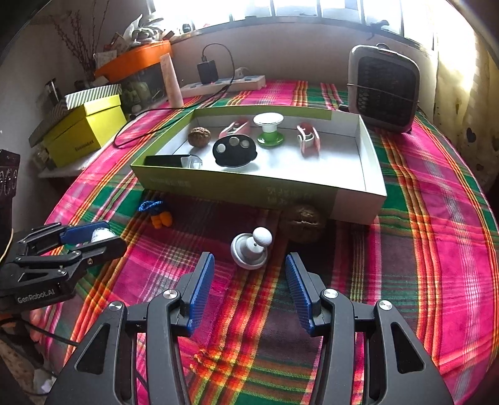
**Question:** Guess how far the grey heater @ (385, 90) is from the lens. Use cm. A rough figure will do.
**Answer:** Roughly 18 centimeters.

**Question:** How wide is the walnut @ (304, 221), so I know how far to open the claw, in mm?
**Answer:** About 32 millimeters.

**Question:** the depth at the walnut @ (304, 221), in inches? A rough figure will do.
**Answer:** 5 inches or so.

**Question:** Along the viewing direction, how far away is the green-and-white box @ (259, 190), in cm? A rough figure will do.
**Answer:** Somewhere near 15 centimeters.

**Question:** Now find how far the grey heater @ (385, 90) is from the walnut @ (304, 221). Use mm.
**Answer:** Approximately 250 millimeters.

